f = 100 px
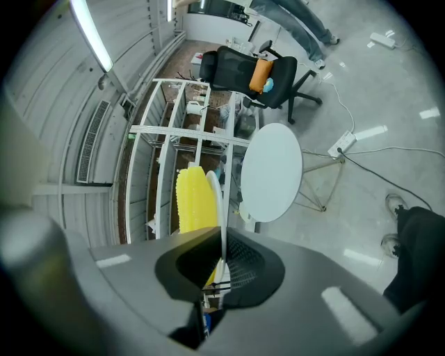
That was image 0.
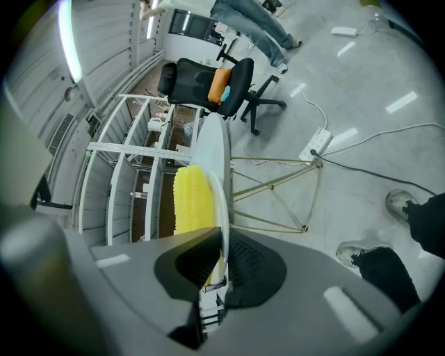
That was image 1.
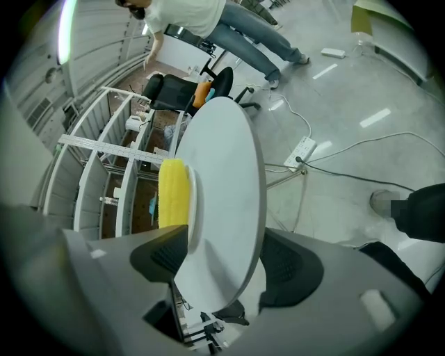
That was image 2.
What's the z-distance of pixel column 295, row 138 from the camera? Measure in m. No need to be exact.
0.6 m
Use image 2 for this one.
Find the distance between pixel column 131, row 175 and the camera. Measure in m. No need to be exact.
0.8 m
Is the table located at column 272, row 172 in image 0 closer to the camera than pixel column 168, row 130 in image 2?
yep
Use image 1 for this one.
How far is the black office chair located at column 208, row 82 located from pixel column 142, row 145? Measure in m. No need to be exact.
1.4 m
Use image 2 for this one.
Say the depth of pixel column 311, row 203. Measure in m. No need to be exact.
0.5 m
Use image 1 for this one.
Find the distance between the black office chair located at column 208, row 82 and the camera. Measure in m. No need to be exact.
0.8 m
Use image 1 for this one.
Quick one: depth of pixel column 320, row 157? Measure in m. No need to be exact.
0.4 m
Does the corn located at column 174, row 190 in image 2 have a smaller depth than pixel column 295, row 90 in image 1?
yep
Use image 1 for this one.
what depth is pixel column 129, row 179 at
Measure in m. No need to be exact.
1.1 m
